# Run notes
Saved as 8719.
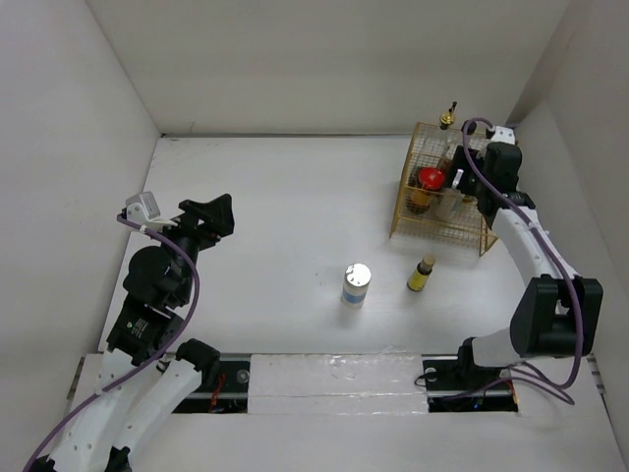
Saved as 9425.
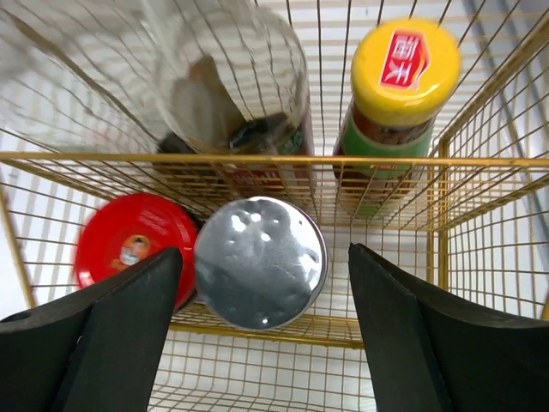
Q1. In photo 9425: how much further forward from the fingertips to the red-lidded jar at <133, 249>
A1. Approx. 1.1 cm.

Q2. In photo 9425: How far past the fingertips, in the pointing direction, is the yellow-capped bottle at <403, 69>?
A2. Around 1.6 cm to go.

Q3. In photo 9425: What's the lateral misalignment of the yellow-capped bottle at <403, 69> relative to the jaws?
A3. My estimate is 4.4 cm to the right.

